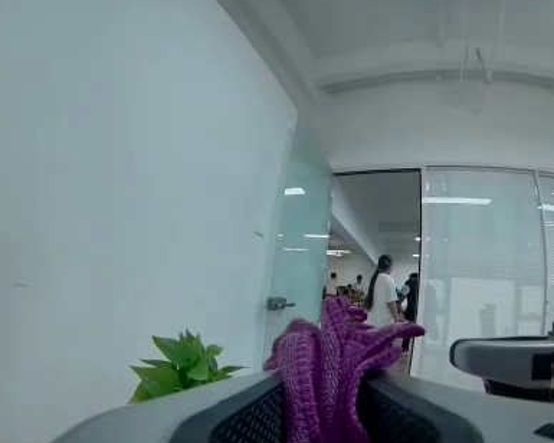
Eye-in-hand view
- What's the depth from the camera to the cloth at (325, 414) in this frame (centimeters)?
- 6.8 centimeters
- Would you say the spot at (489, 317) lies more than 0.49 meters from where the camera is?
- yes
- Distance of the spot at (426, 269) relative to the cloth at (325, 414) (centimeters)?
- 188.5 centimeters
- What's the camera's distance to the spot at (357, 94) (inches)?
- 93.9 inches
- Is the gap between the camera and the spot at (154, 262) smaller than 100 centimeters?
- yes
